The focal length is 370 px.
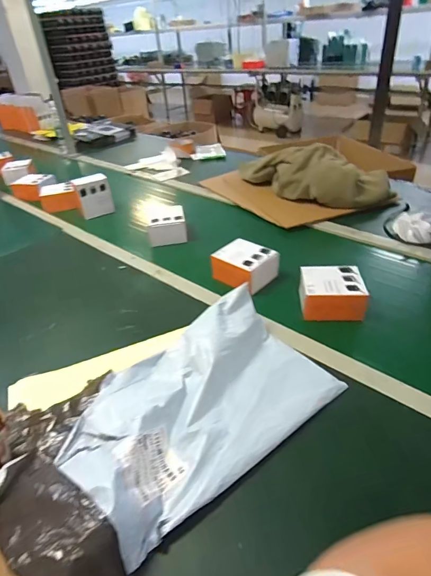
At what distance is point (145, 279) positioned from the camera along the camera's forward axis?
0.84 meters

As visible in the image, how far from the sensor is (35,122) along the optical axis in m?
1.96

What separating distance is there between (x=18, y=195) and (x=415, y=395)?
1.29m

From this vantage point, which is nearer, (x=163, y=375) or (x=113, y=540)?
(x=113, y=540)

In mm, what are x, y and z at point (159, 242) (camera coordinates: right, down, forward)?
(-145, -118, 960)

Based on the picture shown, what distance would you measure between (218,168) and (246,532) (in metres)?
1.20

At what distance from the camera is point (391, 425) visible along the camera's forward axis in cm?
48.2

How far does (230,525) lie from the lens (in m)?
0.54

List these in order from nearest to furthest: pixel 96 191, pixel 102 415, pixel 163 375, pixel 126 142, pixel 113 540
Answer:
pixel 113 540
pixel 102 415
pixel 163 375
pixel 96 191
pixel 126 142

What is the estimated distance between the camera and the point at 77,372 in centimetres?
94.0

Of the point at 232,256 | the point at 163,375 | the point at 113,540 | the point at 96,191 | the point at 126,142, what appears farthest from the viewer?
the point at 126,142

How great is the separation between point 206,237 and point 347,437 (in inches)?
29.86

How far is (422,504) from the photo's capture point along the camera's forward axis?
0.45 m

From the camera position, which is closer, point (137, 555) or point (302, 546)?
point (137, 555)

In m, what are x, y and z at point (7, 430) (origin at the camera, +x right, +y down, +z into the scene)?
(-0.292, 0.200, 0.526)

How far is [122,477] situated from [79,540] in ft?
0.23

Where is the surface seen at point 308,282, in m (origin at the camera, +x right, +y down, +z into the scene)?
(0.175, -0.009, 0.700)

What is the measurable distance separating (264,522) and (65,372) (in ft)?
2.00

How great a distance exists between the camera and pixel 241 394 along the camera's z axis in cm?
54.9

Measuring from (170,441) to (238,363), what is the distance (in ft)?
0.52

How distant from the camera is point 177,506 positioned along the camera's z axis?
1.410ft

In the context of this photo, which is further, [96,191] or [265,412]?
[96,191]

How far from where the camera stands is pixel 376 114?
7.729 feet
